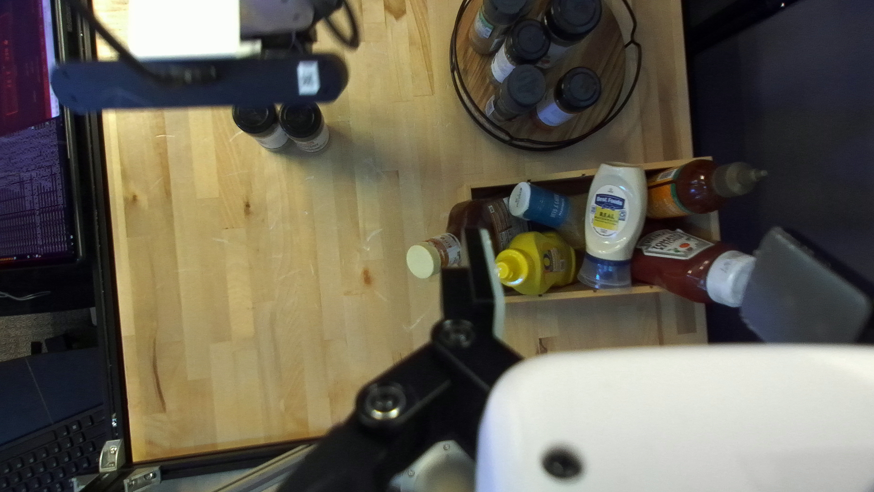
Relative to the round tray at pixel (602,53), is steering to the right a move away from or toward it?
toward
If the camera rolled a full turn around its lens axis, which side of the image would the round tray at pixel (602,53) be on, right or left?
right
